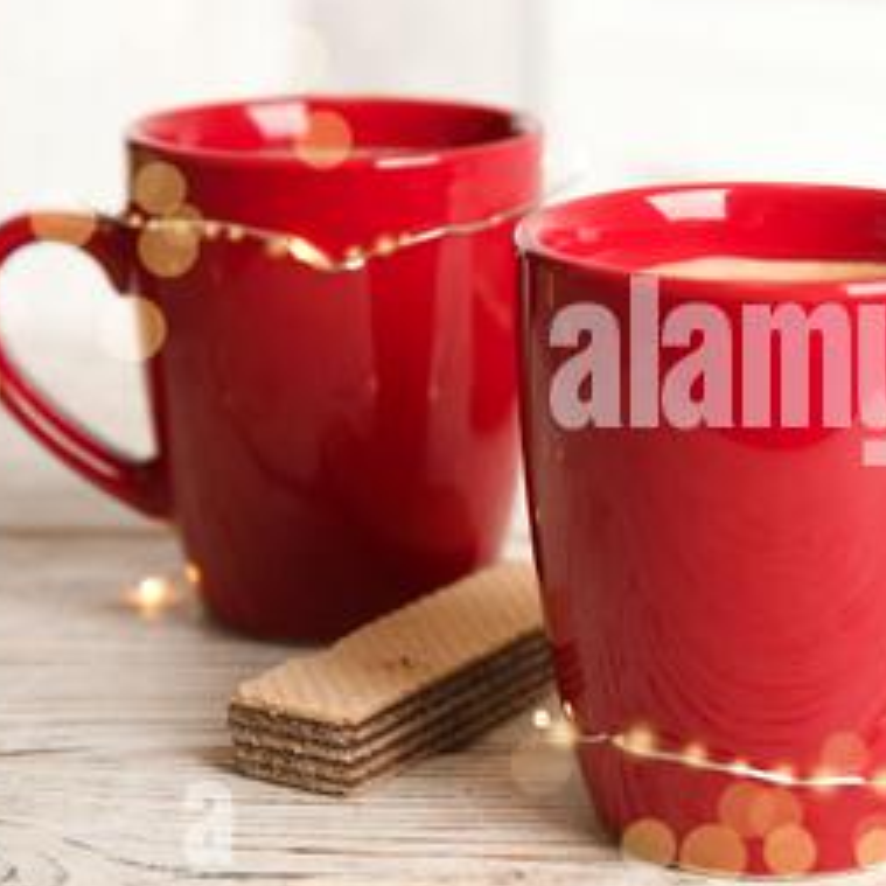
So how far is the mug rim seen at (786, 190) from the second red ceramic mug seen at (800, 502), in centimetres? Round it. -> The segment joining the mug rim seen at (786, 190) and the second red ceramic mug seen at (800, 502) has a length of 8 cm.
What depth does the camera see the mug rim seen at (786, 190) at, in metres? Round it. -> The camera sees the mug rim seen at (786, 190) at a depth of 0.55 m.
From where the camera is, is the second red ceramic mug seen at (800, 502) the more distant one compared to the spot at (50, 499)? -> no
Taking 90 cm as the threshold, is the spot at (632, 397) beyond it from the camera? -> no
